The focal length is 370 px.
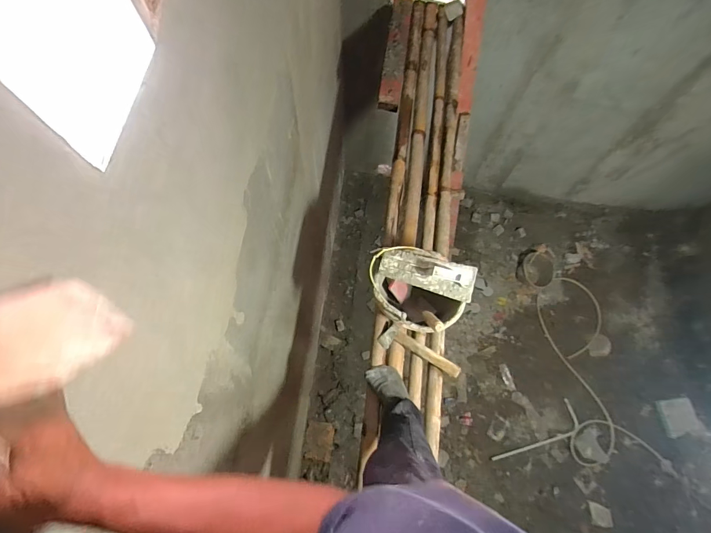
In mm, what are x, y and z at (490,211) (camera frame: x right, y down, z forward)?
(965, -395, 2667)

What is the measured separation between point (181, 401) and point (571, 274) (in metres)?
2.44

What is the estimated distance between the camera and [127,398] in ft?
1.59

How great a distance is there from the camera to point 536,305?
8.198ft

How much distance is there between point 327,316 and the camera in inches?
101.61

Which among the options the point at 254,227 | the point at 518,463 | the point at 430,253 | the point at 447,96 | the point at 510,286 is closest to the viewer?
the point at 254,227

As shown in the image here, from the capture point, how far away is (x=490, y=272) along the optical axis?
8.650 feet

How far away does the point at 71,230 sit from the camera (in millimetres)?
363

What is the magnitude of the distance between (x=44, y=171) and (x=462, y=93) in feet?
5.74

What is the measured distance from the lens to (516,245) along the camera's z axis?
2629 mm

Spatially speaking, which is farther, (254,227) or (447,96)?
(447,96)

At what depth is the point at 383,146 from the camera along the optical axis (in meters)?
2.60

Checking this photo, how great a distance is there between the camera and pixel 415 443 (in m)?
0.82

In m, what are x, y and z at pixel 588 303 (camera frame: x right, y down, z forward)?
(1.425, 0.225, 2.284)

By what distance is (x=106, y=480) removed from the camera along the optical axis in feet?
1.06

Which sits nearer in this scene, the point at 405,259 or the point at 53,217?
the point at 53,217

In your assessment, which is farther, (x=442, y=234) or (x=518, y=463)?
(x=518, y=463)

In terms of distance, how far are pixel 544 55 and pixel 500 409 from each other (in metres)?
1.99

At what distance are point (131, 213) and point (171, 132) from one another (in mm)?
135

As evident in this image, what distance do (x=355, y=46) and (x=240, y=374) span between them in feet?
5.33

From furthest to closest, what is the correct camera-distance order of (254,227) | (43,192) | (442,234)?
(442,234), (254,227), (43,192)

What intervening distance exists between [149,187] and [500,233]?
2.52 meters

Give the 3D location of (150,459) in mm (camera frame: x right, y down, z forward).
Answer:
(-306, 287, 558)
